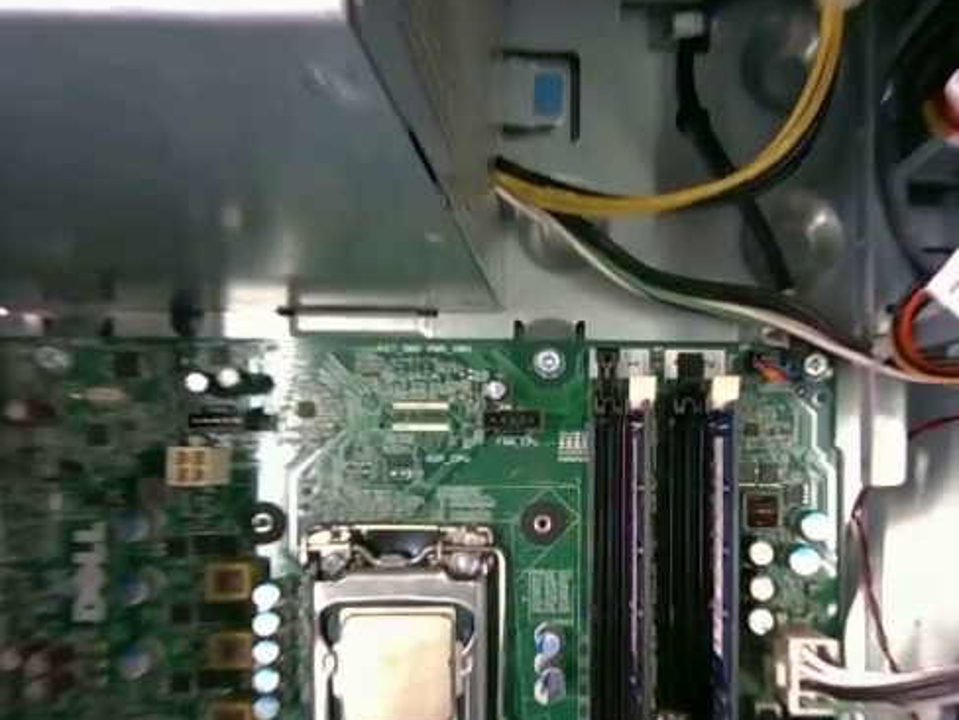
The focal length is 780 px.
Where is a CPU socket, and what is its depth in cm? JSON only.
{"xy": [407, 595], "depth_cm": 20.5}
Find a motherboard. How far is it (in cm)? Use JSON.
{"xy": [319, 599], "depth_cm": 20.4}
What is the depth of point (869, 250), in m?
0.221
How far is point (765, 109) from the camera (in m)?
0.224
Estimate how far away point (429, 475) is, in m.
0.210
